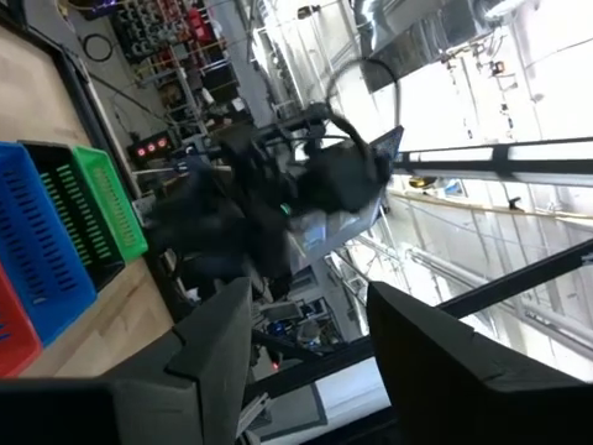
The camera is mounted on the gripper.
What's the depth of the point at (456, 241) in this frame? 454 centimeters
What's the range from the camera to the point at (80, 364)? 44 centimeters
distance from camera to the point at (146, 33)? 402 centimeters
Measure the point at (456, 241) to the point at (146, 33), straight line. 398 centimeters
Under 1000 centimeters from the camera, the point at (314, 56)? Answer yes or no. yes
